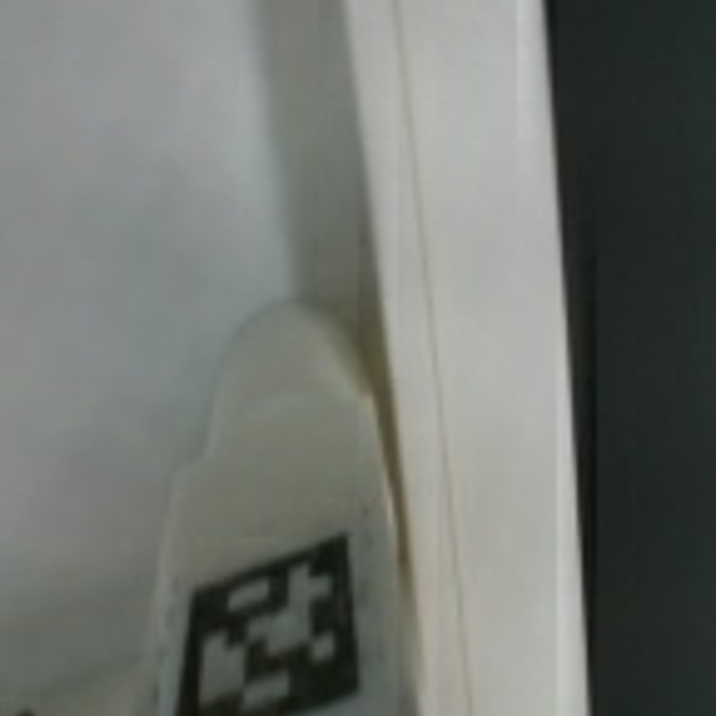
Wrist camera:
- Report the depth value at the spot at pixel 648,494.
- About 0.165m
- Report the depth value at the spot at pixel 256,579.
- About 0.097m
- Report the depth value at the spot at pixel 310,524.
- About 0.102m
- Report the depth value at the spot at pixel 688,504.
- About 0.166m
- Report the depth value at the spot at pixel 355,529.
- About 0.099m
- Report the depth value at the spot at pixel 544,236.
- About 0.121m
